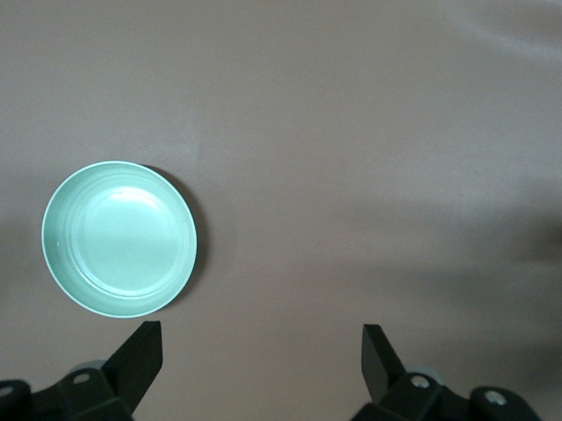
is the pale green plate thinner than 0.34 m across
1) No
2) Yes
-> 2
